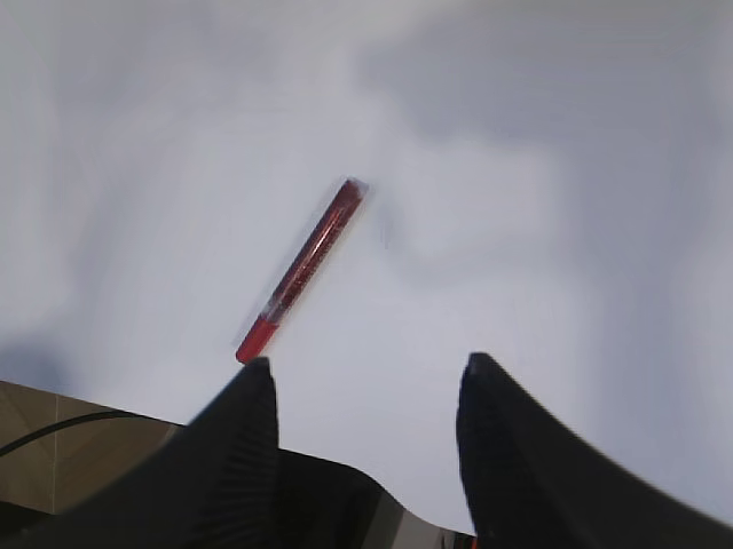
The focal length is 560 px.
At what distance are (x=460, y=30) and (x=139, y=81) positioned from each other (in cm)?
19.6

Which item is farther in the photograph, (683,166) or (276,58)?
(276,58)

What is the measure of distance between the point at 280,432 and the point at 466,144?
21.3 centimetres

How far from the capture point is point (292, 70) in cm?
32.6

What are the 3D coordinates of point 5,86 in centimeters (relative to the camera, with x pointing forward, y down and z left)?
(37.0, -11.0, 23.8)

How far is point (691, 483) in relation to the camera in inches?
12.12

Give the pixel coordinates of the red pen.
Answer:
[304,271]

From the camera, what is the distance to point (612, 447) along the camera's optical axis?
0.32 meters

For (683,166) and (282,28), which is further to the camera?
(282,28)

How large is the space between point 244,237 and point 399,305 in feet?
0.34

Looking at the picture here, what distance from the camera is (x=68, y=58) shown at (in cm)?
35.7

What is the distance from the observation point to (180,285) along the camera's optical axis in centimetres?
36.1

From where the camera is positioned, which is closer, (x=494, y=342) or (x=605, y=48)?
(x=605, y=48)

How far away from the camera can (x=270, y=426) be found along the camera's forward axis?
0.366 ft

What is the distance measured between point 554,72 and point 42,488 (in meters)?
1.69

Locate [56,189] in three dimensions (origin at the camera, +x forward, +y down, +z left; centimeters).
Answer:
(37.2, -4.2, 20.5)

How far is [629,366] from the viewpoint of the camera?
0.31 metres

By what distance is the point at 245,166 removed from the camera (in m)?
0.34
